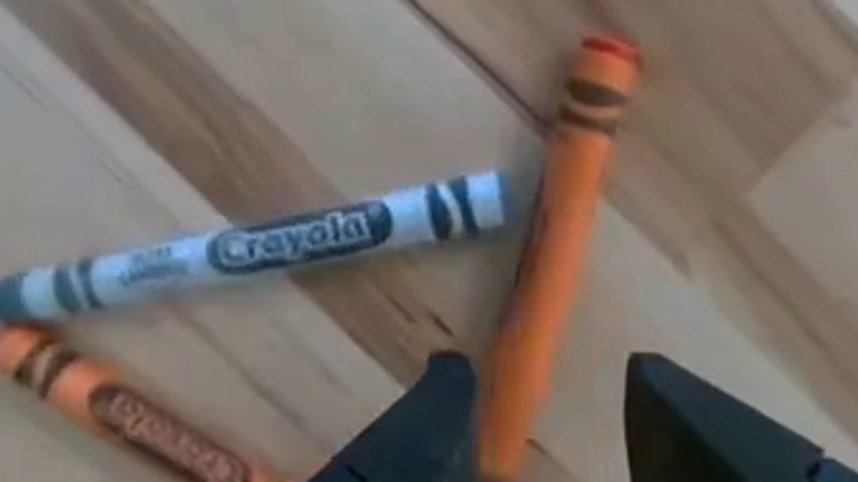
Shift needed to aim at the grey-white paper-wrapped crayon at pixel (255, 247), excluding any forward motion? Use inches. left: 1.8, then up: 0.5
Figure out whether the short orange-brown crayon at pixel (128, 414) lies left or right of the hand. left
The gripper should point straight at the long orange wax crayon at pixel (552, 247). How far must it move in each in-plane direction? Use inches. left: 0.0, then up: 0.5
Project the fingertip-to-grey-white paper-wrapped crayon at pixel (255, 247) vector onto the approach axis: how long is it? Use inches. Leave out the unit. 0.8
